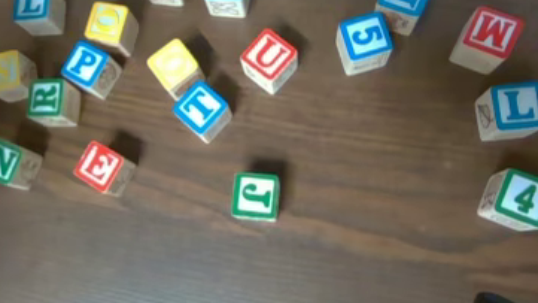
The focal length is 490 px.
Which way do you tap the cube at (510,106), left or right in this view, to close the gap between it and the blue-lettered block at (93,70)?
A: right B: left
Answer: B: left
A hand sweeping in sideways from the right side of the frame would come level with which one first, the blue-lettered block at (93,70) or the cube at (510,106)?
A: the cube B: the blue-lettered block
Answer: A: the cube
